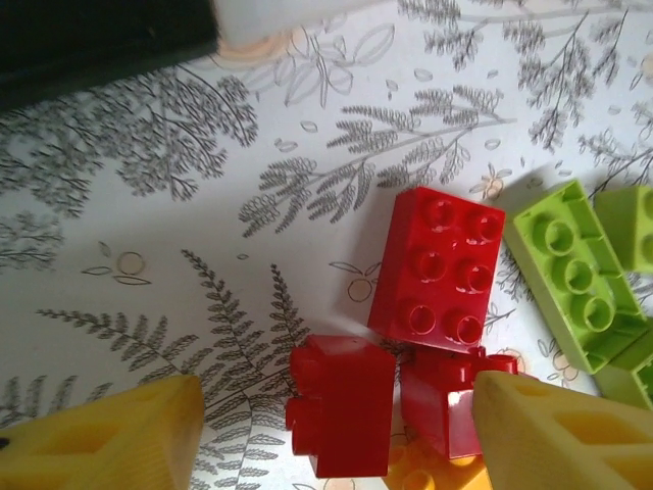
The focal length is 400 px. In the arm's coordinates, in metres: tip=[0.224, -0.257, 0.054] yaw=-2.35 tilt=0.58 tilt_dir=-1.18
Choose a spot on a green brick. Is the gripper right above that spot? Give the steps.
Green brick: at (558, 244)
Going straight down, the gripper lands at: (329, 382)
Error right in the image ≈ 0.092 m
Error up in the image ≈ 0.038 m
Image right, in the arm's axes = (cos(yaw), sin(yaw)) = (cos(-2.35), sin(-2.35)) = (-0.703, -0.711)
Image up, in the arm's axes = (-sin(yaw), cos(yaw)) = (0.711, -0.703)
Move = error right * image right + error up * image up = 0.092 * (-0.703, -0.711) + 0.038 * (0.711, -0.703) = (-0.038, -0.092) m
New position = tip + move = (0.224, -0.257) + (-0.038, -0.092) = (0.186, -0.349) m
Length of the move = sqrt((-0.038)^2 + (-0.092)^2) = 0.100 m
Lined up (within 0.02 m)? 0.100 >= 0.02, so no
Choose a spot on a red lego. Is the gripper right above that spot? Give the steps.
Red lego: at (339, 421)
Going straight down, the gripper lands at: (329, 382)
Error right in the image ≈ 0.001 m
Error up in the image ≈ -0.010 m
Image right, in the arm's axes = (cos(yaw), sin(yaw)) = (cos(-2.35), sin(-2.35)) = (-0.703, -0.711)
Image up, in the arm's axes = (-sin(yaw), cos(yaw)) = (0.711, -0.703)
Move = error right * image right + error up * image up = 0.001 * (-0.703, -0.711) + (-0.010) * (0.711, -0.703) = (-0.008, 0.006) m
New position = tip + move = (0.224, -0.257) + (-0.008, 0.006) = (0.216, -0.251) m
Length of the move = sqrt((-0.008)^2 + 0.006^2) = 0.010 m
Lined up (within 0.02 m)? 0.010 < 0.02, so yes
